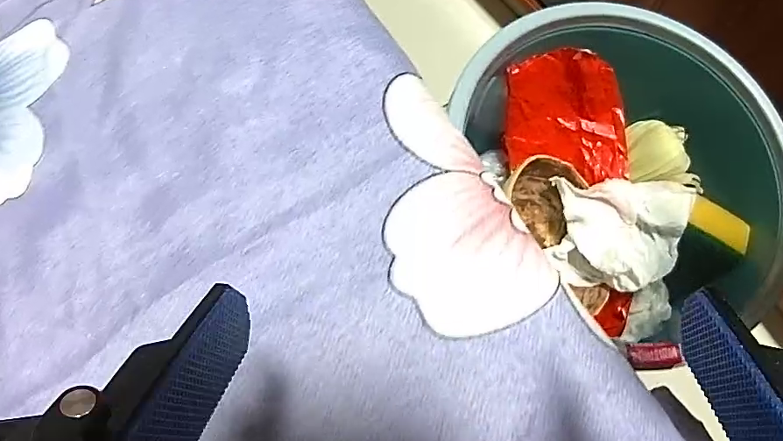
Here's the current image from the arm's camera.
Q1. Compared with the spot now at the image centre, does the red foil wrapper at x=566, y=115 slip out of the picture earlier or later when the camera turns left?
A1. earlier

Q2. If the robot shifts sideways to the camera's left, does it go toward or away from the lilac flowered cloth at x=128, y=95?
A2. toward

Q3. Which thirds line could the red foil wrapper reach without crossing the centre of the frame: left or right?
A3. right

